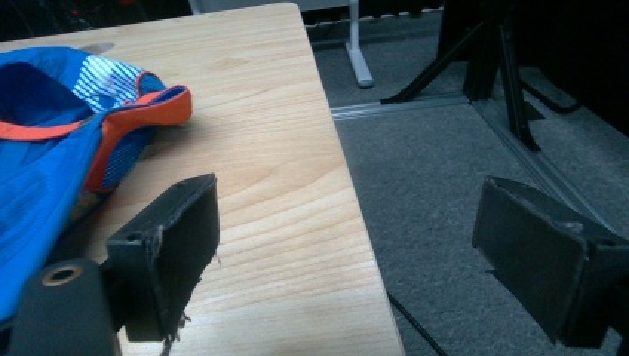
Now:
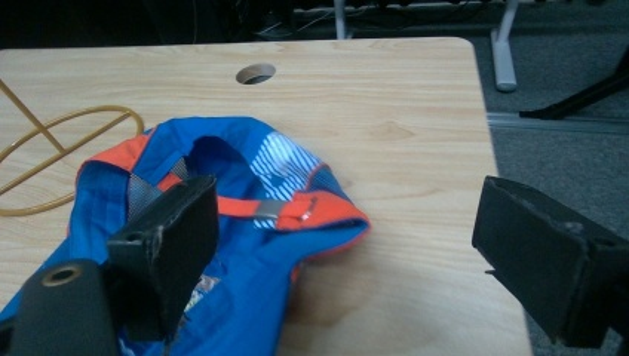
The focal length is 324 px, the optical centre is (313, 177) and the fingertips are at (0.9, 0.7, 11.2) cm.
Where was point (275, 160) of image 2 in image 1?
[98, 77]
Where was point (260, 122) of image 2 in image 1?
[79, 51]
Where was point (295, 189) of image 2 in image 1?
[125, 102]
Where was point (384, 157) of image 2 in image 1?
[222, 79]
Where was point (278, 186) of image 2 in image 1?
[109, 107]
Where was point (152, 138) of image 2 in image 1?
out of view
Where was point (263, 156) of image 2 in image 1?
[85, 77]
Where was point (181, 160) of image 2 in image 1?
out of view
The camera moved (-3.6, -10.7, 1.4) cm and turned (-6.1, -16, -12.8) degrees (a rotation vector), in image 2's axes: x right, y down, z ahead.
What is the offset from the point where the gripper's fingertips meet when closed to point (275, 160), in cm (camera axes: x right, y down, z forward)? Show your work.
In image 1: (98, 77)
Lens distortion: small
Without the rotation = (98, 77) rotated by (6.1, 16, 12.8) degrees = (231, 20)
Shift in y = 20 - 160 = -140 px
Pixels from centre = 20 - 177 = -157 px
Depth = (focal length * move down - pixels from centre * move ahead) / shift = (324 * (-10.7) - (-157) * 1.4) / (-140) = (-3466.8 - (-219.8)) / (-140) = -3247 / (-140) = 23.2 cm
Right of the camera = (x - centre x) * depth / focal length = (275 - 313) * 23.2 / 324 = -2.7 cm
Down from the camera = (y - centre y) * depth / focal length = (160 - 177) * 23.2 / 324 = -1.2 cm
Offset = (right, down, depth) - fingertips = (-2.7, -1.2, 23.2) - (0.9, 0.7, 11.2) = (-3.6, -1.9, 12.0) cm
Would the fingertips close on that exact spot? no
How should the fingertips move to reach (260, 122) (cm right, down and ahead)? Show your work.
In image 1: (79, 51)
Lens distortion: small
Without the rotation = (79, 51) rotated by (6.1, 16, 12.8) degrees = (220, -7)
Shift in y = -7 - 122 = -129 px
Pixels from centre = -7 - 177 = -184 px
Depth = (focal length * move down - pixels from centre * move ahead) / shift = (324 * (-10.7) - (-184) * 1.4) / (-129) = (-3466.8 - (-257.6)) / (-129) = -3209.2 / (-129) = 24.9 cm
Right of the camera = (x - centre x) * depth / focal length = (260 - 313) * 24.9 / 324 = -4.1 cm
Down from the camera = (y - centre y) * depth / focal length = (122 - 177) * 24.9 / 324 = -4.2 cm
Offset = (right, down, depth) - fingertips = (-4.1, -4.2, 24.9) - (0.9, 0.7, 11.2) = (-5.0, -4.9, 13.7) cm
Would the fingertips close on that exact spot? no
